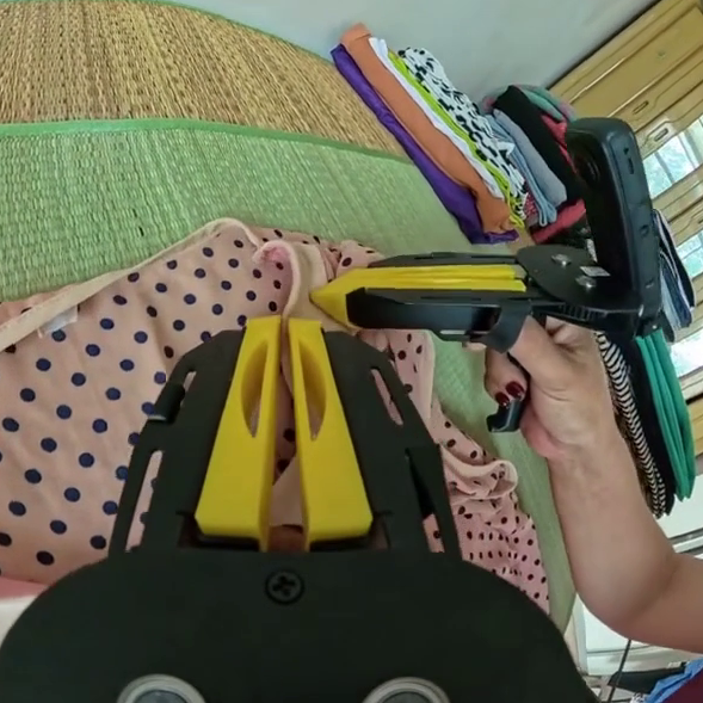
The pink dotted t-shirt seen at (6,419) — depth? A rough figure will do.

approx. 10cm

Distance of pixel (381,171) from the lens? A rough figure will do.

approx. 48cm

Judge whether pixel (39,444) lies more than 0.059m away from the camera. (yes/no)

yes

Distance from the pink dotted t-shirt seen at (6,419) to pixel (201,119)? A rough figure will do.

approx. 31cm

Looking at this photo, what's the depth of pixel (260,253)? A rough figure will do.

approx. 23cm

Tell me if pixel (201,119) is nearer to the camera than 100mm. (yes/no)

no

